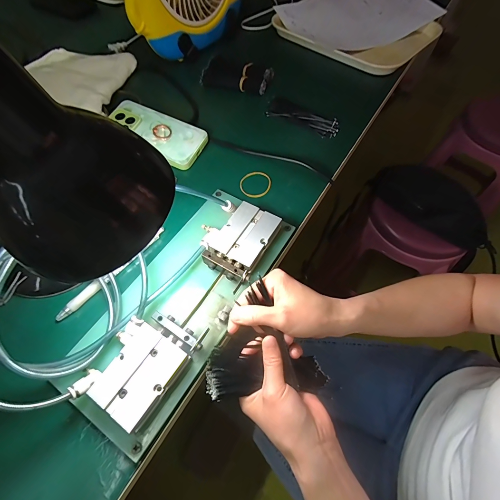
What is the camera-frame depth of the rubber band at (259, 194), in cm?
39.6
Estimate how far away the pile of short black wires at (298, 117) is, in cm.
45.9
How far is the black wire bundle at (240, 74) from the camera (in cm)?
50.5
